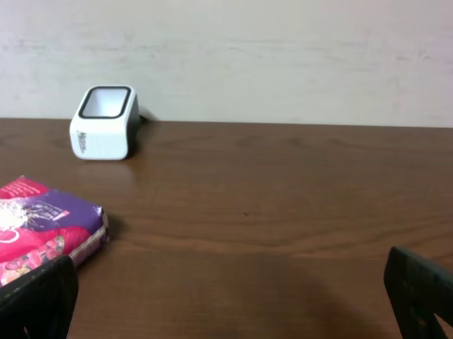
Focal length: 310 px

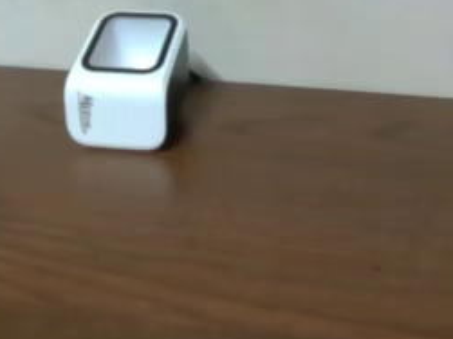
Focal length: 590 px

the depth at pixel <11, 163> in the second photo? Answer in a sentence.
Measured from the camera, pixel <11, 163> in the second photo is 498 millimeters away.
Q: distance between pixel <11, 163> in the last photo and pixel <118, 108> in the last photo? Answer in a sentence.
In the real scene, pixel <11, 163> in the last photo and pixel <118, 108> in the last photo are separated by 102 millimeters, point to point.
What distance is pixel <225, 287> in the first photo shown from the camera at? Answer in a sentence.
The distance between the lens and pixel <225, 287> in the first photo shown is 287 millimeters.
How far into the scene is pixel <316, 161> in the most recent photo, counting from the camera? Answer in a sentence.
Looking through the camera, pixel <316, 161> in the most recent photo is about 489 millimeters away.
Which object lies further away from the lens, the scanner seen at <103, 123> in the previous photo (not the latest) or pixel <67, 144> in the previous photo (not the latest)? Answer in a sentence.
As for the scanner seen at <103, 123> in the previous photo (not the latest) and pixel <67, 144> in the previous photo (not the latest), the farther away is pixel <67, 144> in the previous photo (not the latest).
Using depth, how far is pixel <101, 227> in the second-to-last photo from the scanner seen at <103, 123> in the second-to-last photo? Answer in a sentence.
Measured in 3D, the distance from pixel <101, 227> in the second-to-last photo to the scanner seen at <103, 123> in the second-to-last photo is 214 millimeters.
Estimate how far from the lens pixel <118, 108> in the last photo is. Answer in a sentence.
The depth of pixel <118, 108> in the last photo is 483 millimeters.
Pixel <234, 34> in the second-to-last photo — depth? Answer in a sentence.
The camera is separated from pixel <234, 34> in the second-to-last photo by 535 millimeters.
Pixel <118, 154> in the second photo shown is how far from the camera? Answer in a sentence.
Seen from the camera, pixel <118, 154> in the second photo shown lies at a depth of 509 millimeters.
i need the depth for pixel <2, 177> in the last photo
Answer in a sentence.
Pixel <2, 177> in the last photo appears at a camera distance of 478 millimeters.
